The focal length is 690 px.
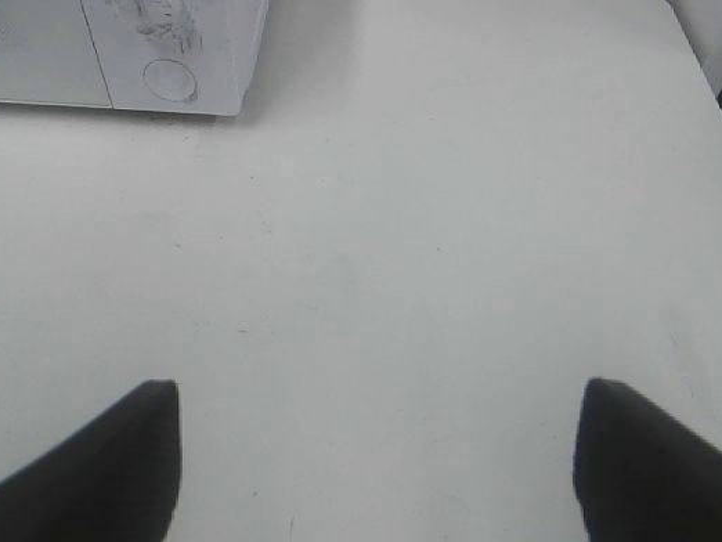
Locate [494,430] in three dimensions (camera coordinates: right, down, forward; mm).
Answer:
(73, 88, 381)

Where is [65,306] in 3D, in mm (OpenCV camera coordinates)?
(-178, 21, 427)

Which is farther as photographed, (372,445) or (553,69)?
(553,69)

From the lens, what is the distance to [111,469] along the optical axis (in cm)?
9.2

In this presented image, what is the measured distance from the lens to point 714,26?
23.92 inches

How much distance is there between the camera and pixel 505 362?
0.409m

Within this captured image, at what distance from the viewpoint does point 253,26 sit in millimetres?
540

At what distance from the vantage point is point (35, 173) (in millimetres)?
498

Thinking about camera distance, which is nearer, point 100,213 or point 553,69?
point 100,213

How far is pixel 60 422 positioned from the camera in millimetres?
380

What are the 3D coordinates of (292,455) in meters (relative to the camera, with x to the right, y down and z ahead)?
(-0.036, 0.097, 0.370)

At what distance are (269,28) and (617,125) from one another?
1.037 feet

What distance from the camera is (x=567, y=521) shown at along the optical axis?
0.352m

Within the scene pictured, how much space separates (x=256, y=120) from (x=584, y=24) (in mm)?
334

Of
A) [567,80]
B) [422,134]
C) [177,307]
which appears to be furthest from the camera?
[567,80]

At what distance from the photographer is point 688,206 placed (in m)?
0.498

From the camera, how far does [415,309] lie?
17.01 inches

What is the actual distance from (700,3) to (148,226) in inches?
21.04

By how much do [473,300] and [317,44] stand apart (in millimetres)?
301

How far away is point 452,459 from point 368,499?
5.0 centimetres

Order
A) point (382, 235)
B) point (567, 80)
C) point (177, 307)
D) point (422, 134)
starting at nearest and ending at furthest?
1. point (177, 307)
2. point (382, 235)
3. point (422, 134)
4. point (567, 80)

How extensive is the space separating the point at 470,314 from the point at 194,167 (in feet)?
0.752
